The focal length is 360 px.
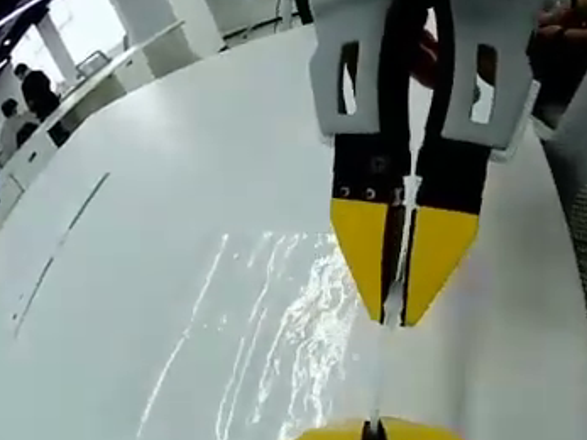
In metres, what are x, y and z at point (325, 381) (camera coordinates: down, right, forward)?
(0.083, 0.014, 0.172)

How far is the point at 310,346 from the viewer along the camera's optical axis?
19.0cm

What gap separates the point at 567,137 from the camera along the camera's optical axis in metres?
0.205

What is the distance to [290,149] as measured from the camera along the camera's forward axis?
1.119 ft

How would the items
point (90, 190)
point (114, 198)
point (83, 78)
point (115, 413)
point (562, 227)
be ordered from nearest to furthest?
point (562, 227)
point (115, 413)
point (114, 198)
point (90, 190)
point (83, 78)

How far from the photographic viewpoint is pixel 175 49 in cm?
383.4

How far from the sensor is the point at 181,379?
20.8cm

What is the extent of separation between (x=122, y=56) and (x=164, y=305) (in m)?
3.781

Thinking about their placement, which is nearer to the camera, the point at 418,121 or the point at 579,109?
the point at 579,109

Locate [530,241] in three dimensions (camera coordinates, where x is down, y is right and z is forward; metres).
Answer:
(0.010, 0.138, 0.177)

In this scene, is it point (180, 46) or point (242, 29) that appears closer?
point (180, 46)

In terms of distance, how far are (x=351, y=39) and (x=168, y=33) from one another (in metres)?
4.476

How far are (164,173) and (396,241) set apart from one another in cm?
36.2

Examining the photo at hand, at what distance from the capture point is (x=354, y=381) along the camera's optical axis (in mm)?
166

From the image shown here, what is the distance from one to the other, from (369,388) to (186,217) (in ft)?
0.777

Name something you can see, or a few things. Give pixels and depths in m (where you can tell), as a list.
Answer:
- large round white table [120, 405]: 0.213 m
- clear resealable bag [273, 335]

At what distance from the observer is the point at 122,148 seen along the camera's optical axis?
0.595 meters

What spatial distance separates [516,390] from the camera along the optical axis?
127 millimetres
